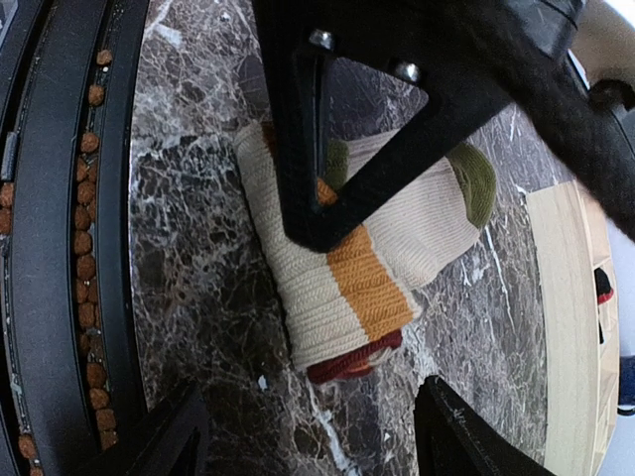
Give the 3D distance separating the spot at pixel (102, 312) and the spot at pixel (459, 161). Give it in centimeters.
20.8
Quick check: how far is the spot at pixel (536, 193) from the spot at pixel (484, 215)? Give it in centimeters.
11.8
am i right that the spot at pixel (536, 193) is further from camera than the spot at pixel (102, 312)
yes
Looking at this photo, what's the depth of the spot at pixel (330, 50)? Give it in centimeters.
7.0
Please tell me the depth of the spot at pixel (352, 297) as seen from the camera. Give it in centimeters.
10.3
